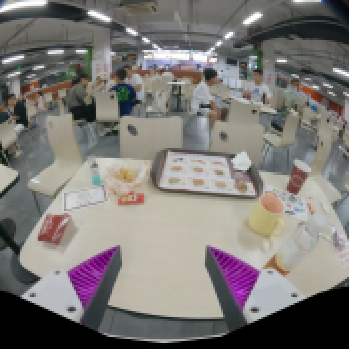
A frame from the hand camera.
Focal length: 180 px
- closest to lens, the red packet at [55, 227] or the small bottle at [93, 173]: The red packet.
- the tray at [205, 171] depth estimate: 0.71 meters.
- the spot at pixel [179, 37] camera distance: 5.70 meters.
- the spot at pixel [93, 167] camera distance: 0.59 meters.
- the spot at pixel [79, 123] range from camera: 2.45 meters.
